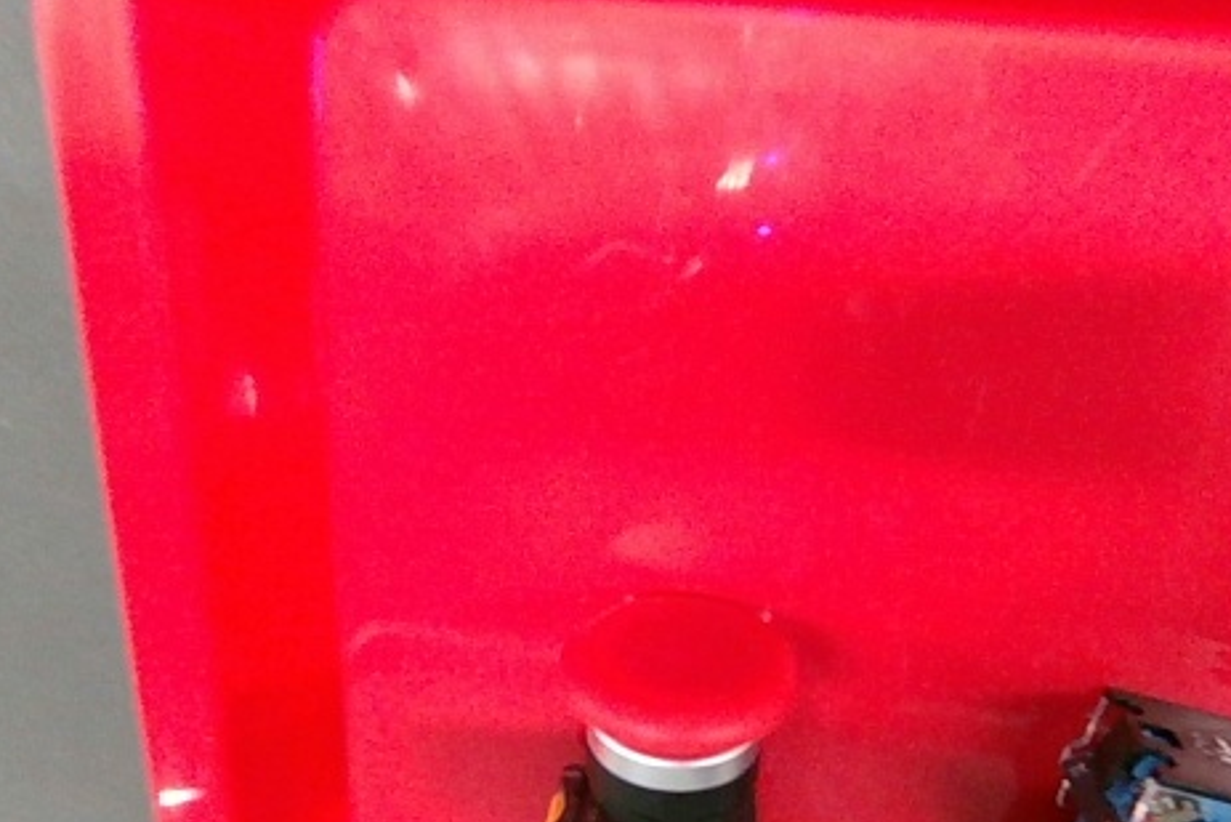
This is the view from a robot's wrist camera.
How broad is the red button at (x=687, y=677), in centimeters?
~3.6cm

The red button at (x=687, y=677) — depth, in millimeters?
~165mm

